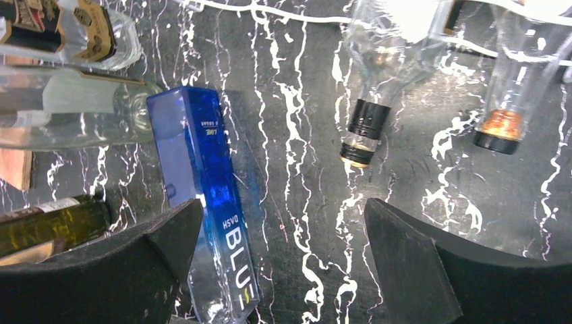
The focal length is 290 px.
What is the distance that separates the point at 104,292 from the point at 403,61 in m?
0.224

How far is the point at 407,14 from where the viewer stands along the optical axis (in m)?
0.203

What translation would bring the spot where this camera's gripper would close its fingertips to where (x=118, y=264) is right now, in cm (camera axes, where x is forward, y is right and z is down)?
(-7.4, -4.2, 0.7)

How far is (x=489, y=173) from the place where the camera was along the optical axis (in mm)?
265

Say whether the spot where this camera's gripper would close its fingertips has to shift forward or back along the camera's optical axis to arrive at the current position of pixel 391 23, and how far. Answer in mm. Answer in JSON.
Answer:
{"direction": "forward", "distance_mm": 63}

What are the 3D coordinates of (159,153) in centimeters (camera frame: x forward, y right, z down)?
(32.6, -14.2, -1.3)

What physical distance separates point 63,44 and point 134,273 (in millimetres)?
331

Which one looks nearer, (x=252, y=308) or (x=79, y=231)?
(x=252, y=308)

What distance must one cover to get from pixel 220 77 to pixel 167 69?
82mm

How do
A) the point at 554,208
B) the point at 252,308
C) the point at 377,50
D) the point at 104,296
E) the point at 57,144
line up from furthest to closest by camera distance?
1. the point at 252,308
2. the point at 57,144
3. the point at 554,208
4. the point at 377,50
5. the point at 104,296

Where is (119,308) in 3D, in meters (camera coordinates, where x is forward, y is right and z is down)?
(0.076, -0.044, 0.037)

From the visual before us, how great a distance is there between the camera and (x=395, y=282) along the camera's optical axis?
0.107 metres

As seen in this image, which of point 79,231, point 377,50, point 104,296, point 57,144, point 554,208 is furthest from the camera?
point 79,231

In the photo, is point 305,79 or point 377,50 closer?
point 377,50

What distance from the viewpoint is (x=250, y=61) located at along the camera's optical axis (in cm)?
33.5

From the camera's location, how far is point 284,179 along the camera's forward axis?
342mm

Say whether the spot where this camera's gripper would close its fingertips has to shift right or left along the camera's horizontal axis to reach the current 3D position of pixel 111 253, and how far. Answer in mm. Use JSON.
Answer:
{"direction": "left", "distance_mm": 44}

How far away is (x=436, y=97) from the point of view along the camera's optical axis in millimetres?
272

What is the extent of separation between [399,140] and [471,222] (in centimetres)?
10.3

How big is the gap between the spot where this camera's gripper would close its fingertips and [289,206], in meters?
0.197

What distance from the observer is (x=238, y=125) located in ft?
1.159

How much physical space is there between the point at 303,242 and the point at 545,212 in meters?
0.232

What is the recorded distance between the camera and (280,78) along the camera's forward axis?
32.5cm

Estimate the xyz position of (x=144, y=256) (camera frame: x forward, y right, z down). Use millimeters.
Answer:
(89, -44, 28)

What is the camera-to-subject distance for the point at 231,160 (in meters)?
0.364

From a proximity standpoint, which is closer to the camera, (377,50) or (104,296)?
(104,296)

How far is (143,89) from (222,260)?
22.4 cm
